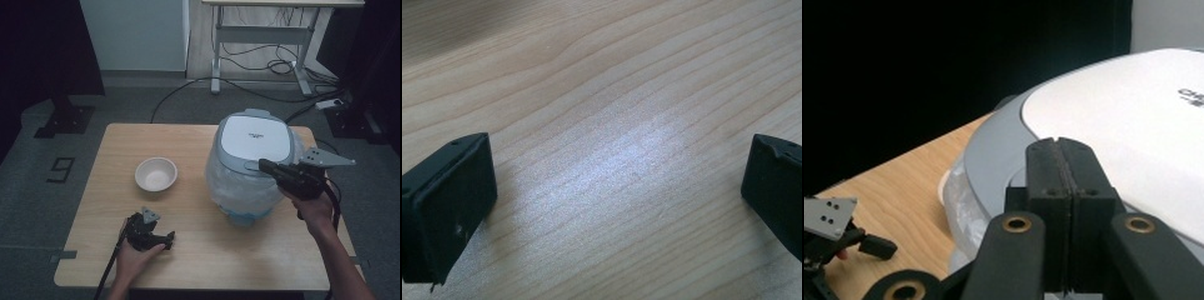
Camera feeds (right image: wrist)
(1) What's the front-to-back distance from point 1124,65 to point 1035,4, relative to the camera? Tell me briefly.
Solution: Depth difference is 1.17 m.
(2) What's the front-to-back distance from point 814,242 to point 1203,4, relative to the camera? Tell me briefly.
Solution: Depth difference is 1.16 m.
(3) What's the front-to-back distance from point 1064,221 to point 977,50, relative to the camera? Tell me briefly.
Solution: Depth difference is 1.25 m.
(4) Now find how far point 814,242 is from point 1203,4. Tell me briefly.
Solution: It's about 1.74 m.
